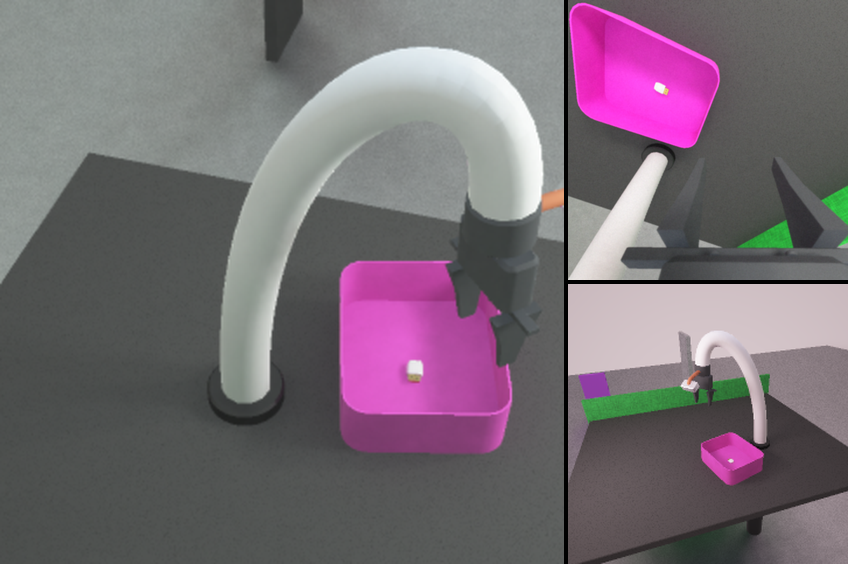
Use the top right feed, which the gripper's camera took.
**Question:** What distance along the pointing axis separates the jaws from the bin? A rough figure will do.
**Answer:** About 23 cm

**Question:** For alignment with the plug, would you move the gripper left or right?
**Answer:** Left

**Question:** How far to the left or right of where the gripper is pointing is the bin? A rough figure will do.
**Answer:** Left 21 cm

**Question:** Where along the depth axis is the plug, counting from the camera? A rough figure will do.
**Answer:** About 31 cm

